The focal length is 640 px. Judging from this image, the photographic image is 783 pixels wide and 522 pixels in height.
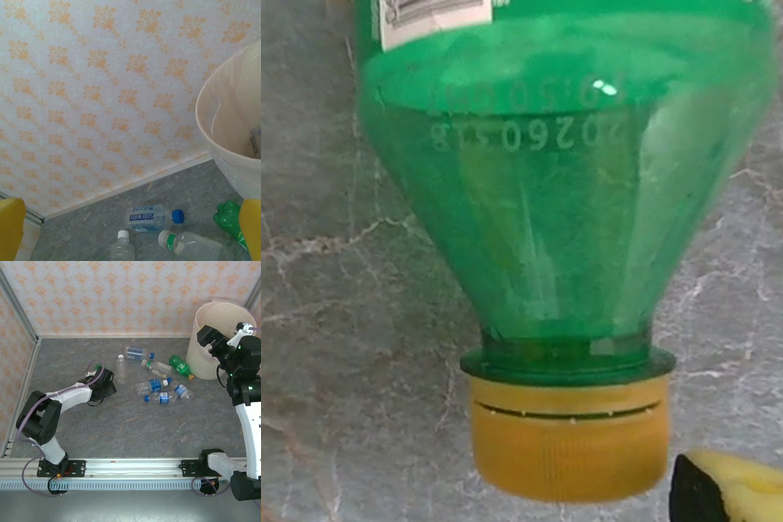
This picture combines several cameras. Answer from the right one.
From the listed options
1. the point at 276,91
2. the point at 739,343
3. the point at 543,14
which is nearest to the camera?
the point at 543,14

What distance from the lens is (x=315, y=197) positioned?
0.383 feet

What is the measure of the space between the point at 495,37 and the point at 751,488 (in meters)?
0.062

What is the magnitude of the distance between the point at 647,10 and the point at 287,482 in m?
0.100

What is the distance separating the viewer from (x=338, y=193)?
0.388ft

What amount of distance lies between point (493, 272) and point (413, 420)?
5.1 centimetres

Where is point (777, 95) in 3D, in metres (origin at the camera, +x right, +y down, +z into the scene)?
(0.058, -0.038, 0.154)

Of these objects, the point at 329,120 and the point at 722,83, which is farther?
the point at 329,120

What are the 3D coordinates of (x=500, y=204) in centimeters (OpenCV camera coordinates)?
(-0.3, -0.7, 7.9)

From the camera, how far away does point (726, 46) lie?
7.7 centimetres

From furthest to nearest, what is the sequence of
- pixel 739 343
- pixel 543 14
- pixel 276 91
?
pixel 739 343
pixel 276 91
pixel 543 14

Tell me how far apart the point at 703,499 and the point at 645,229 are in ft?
0.113

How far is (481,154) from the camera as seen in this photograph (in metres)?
0.076

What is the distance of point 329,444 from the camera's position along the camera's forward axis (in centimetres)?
11.8

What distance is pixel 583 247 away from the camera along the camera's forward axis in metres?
0.083

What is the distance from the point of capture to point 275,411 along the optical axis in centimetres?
11.5

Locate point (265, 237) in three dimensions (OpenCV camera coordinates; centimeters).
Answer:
(-4.7, -0.4, 11.3)

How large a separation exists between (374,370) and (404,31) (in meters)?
0.069

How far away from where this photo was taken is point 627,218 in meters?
0.082

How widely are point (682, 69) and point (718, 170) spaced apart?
1.6cm

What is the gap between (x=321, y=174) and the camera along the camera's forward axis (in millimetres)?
117
